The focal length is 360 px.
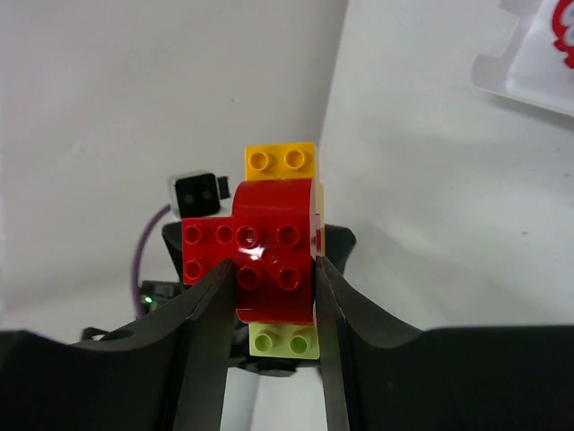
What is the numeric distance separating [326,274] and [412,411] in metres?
0.08

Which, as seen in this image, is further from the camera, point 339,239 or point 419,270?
point 419,270

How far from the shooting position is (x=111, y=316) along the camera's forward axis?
737 mm

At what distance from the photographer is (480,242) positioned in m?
0.30

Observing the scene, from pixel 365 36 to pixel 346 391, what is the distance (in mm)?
572

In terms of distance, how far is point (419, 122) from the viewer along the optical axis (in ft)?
1.29

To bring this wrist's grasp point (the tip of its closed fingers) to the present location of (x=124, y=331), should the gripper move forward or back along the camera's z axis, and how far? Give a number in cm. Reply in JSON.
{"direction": "back", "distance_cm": 7.5}

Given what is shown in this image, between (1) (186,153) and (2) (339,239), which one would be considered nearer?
(2) (339,239)

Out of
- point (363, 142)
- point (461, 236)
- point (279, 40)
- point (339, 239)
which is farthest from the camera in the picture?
point (279, 40)

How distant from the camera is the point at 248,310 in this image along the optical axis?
141mm

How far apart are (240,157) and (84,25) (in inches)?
13.24

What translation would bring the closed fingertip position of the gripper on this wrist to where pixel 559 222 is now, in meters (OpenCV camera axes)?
(0.188, -0.016, 0.088)

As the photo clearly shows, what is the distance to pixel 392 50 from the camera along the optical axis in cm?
45.9

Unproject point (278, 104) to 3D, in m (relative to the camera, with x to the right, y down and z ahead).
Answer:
(-0.020, -0.225, 0.704)

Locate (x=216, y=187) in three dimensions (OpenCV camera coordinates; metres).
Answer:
(-0.070, -0.030, 0.344)

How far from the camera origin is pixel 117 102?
24.24 inches

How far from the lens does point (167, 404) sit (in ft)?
0.21

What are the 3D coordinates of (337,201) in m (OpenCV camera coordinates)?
(0.079, -0.027, 0.577)

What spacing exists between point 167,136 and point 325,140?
29.4cm

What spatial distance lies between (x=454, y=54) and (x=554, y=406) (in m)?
0.39

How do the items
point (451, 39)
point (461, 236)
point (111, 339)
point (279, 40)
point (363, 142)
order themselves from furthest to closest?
1. point (279, 40)
2. point (363, 142)
3. point (451, 39)
4. point (461, 236)
5. point (111, 339)

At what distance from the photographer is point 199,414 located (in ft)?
0.27

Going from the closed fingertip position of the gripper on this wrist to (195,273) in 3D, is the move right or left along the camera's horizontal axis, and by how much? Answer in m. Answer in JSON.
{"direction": "left", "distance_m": 0.035}

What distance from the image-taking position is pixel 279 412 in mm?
748

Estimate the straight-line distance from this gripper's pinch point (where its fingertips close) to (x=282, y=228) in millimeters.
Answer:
22

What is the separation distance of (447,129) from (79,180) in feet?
2.00

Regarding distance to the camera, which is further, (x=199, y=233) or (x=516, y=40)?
(x=516, y=40)
